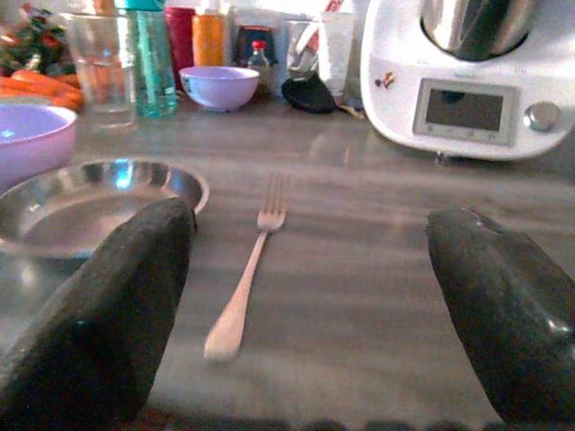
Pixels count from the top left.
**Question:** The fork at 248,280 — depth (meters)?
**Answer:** It's about 0.240 meters away.

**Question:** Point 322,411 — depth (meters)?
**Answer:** It's about 0.166 meters away.

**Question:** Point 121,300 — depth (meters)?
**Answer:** It's about 0.061 meters away.

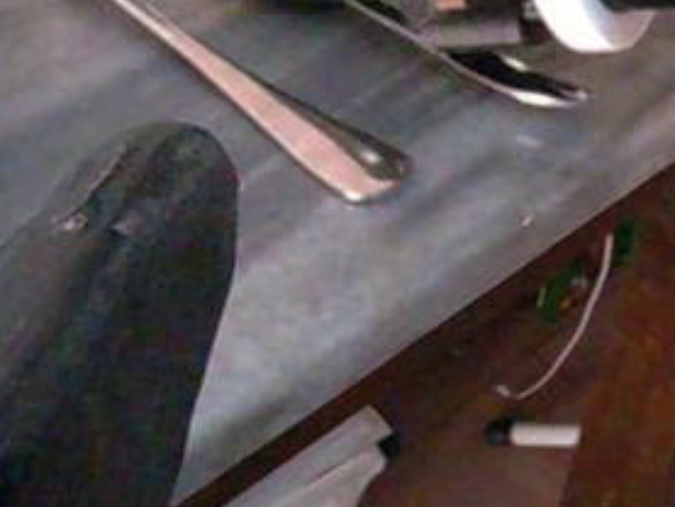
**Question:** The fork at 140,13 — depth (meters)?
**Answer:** It's about 0.253 meters away.

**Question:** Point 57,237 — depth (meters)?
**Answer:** It's about 0.077 meters away.

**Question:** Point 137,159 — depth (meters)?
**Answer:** It's about 0.088 meters away.

